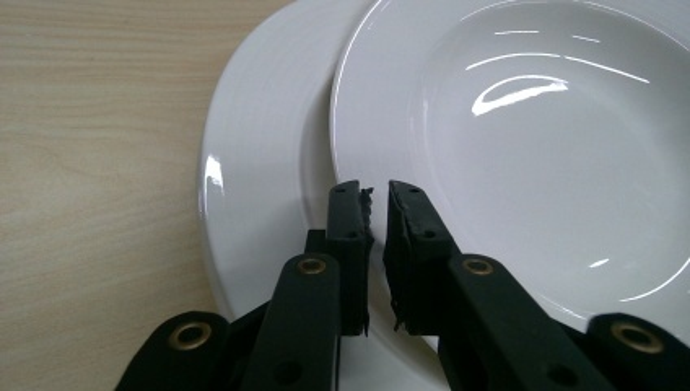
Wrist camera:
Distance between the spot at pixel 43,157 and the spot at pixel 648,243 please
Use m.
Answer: 0.245 metres.
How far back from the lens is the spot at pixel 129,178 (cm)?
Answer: 13.1 centimetres.
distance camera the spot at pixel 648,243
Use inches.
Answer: 6.1 inches.
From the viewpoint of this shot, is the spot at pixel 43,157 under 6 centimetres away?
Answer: No.
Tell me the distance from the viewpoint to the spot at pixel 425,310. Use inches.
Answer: 3.1 inches.
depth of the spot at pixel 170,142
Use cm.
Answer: 14.3 centimetres.
